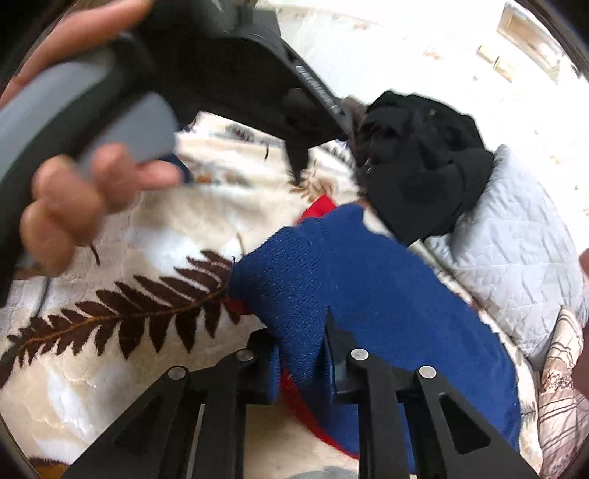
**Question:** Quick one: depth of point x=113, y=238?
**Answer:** about 0.121 m

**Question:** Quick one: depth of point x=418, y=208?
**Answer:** about 0.346 m

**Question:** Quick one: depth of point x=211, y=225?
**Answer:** about 0.184 m

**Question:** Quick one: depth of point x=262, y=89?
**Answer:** about 0.079 m

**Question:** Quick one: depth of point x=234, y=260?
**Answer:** about 0.173 m

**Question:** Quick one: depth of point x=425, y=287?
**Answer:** about 0.218 m

